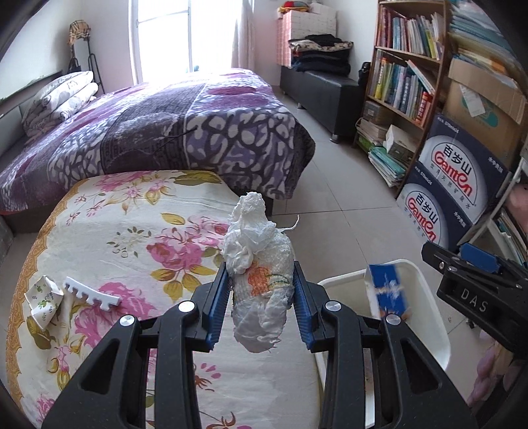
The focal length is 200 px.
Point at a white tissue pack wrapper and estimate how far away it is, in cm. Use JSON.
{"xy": [257, 252], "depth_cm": 11.1}
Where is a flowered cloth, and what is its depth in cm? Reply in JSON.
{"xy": [142, 237], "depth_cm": 29.8}
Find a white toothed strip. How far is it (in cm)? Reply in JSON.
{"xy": [94, 295], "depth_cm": 20.7}
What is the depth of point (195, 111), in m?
0.48
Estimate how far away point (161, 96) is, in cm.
63.0
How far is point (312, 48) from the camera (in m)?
1.17
